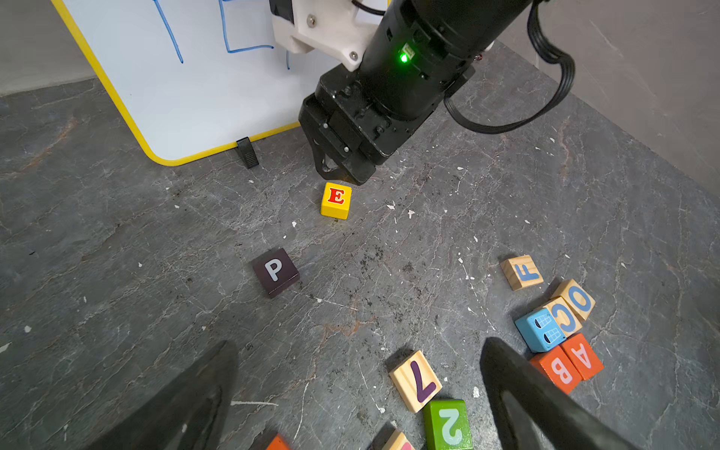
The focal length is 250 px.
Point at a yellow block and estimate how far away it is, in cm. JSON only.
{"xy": [336, 197], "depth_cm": 26.4}
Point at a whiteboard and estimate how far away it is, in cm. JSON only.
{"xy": [216, 97], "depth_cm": 24.5}
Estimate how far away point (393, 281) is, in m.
0.250
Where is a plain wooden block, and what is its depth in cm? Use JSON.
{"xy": [521, 272], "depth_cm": 26.5}
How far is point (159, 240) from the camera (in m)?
0.229
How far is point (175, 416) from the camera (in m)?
0.066
